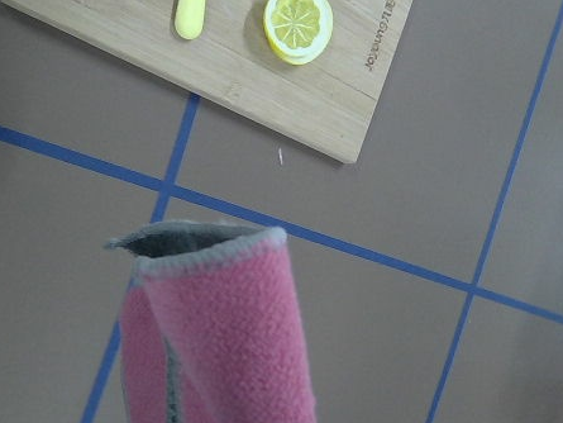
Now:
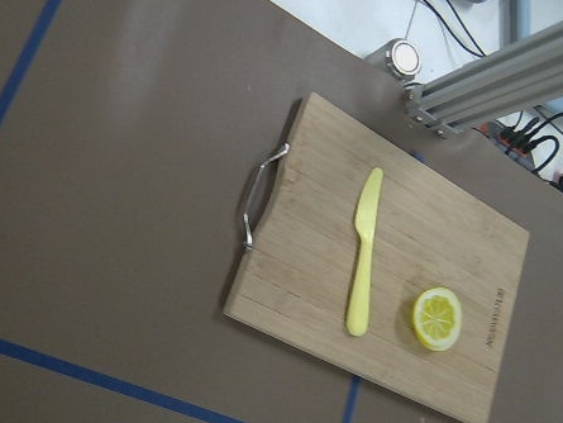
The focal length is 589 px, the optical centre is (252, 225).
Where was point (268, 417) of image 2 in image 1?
[74, 134]
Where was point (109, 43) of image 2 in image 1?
out of view
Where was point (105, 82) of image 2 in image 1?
out of view
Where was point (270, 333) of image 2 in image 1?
[65, 27]
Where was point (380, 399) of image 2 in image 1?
[225, 124]
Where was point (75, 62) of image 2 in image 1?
out of view
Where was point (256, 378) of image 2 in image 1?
[53, 86]
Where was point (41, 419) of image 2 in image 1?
out of view
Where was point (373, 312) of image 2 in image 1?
[213, 12]
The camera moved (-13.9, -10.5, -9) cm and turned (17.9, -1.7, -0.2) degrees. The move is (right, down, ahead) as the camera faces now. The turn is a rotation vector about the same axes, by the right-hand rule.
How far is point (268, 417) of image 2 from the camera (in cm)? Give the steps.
In image 1: (74, 134)
Lens distortion: small
Without the rotation = (74, 134) rotated by (-17.9, 1.7, 0.2) degrees = (93, 319)
Shift in x = 93 - 268 = -175 px
Pixels from centre = 93 - 252 = -159 px
Depth = (focal length × move right - pixels from centre × move ahead) / shift = (589 × (-13.9) - (-159) × (-9)) / (-175) = (-8187.1 - 1431) / (-175) = -9618.1 / (-175) = 55.0 cm
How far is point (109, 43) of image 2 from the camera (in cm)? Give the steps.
In image 1: out of view, so can't triangulate
Depth by eye ≈ 52.3 cm
